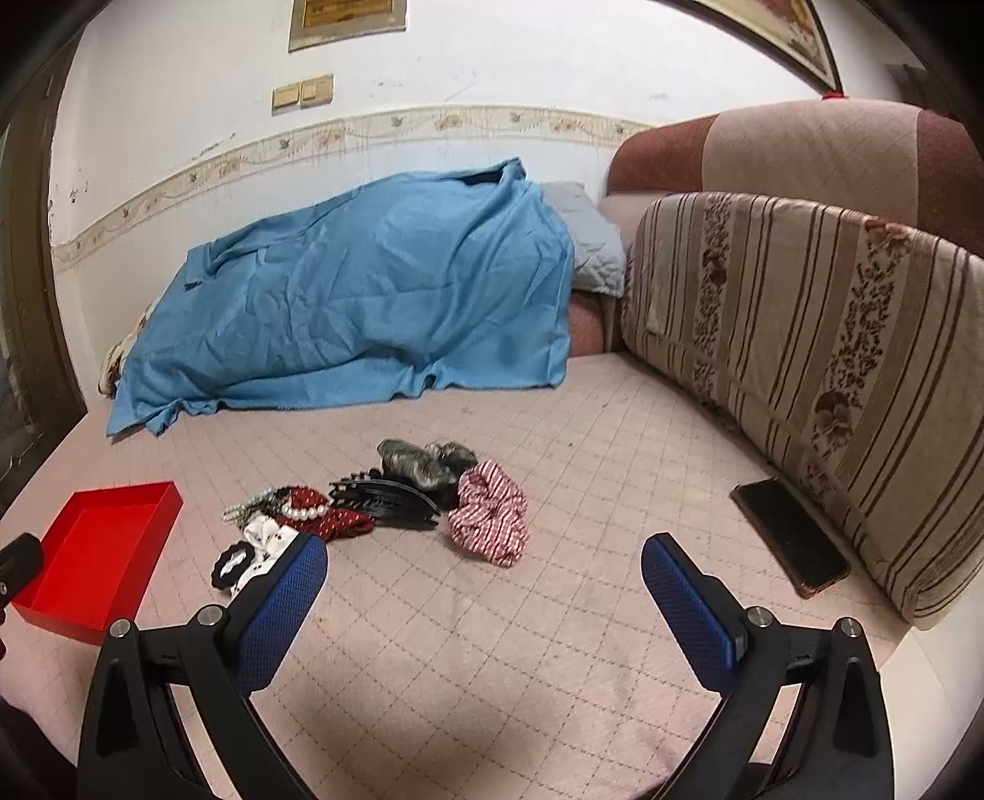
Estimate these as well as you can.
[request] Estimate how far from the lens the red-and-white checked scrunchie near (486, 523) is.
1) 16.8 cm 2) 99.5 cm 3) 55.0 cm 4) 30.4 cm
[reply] 4
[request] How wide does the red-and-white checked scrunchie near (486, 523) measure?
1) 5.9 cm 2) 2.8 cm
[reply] 1
